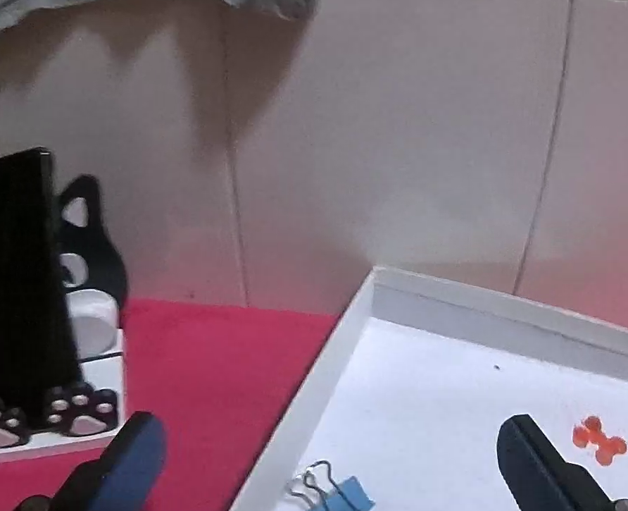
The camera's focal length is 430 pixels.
<question>How far is the spot at (408, 280) from me, looking through this camera?</question>
<answer>about 283 millimeters</answer>
<question>How far off is the phone seen at (12, 275) from whoever took this picture?</question>
<answer>about 202 millimeters</answer>
<question>Find the distance between the cat stand seen at (82, 402) and the camera.</question>
<answer>about 191 millimeters</answer>
